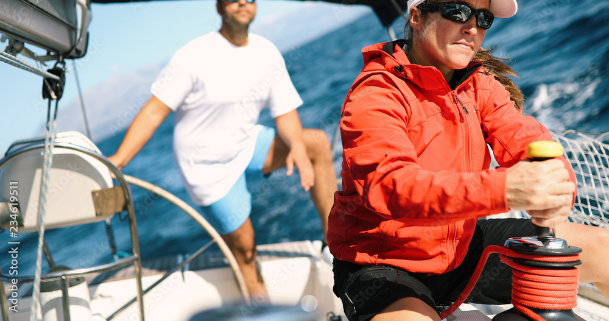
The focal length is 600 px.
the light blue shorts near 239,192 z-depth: 2.5 meters
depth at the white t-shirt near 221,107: 2.4 meters
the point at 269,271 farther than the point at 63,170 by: 0.7 meters
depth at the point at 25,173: 1.7 meters
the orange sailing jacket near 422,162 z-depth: 1.4 meters
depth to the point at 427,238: 1.4 meters
